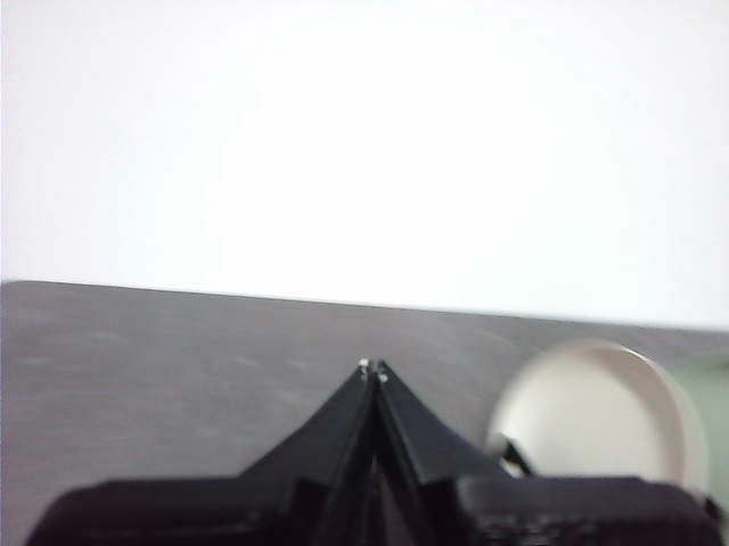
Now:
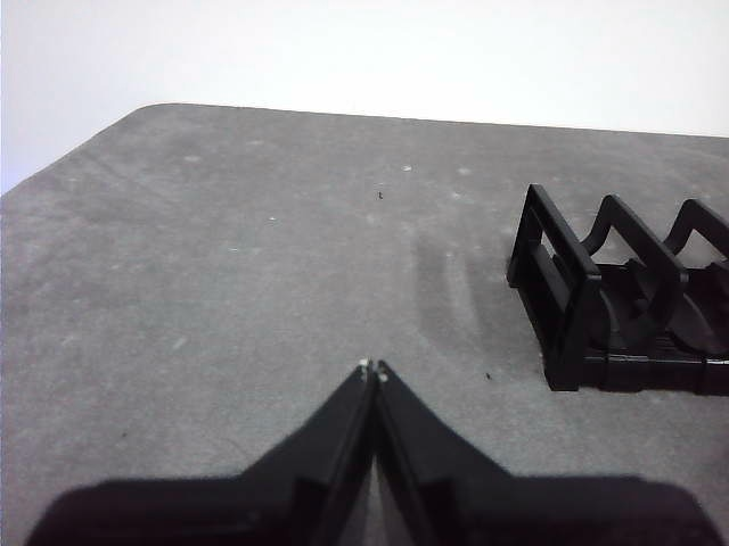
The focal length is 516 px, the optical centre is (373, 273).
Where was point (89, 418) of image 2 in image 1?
out of view
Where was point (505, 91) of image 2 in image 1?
[334, 274]
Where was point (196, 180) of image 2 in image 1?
[30, 390]
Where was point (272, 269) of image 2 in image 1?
hidden
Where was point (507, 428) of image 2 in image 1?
out of view
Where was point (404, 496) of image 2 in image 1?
on the gripper
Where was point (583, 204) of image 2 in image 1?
hidden
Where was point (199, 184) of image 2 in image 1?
[33, 396]
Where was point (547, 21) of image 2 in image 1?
[364, 224]
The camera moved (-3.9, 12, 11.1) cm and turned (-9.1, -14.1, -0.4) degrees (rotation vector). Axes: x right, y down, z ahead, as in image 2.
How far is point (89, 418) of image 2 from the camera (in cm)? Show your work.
In image 1: out of view, so can't triangulate
Depth by eye ≈ 25.9 cm
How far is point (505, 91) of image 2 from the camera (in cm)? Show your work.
In image 1: (334, 274)
Lens distortion: small
Without the rotation = (334, 274) rotated by (9.1, 14.1, 0.4) degrees = (463, 191)
Parallax in y = 191 − 91 = 100 px
Pixels from centre = 191 − 273 = -82 px
Depth = (focal length × move down − pixels from centre × move ahead) ÷ parallax = (516 × 12 − (-82) × 11.1) ÷ 100 = (6192 − (-910.2)) ÷ 100 = 7102.2 ÷ 100 = 71.0 cm
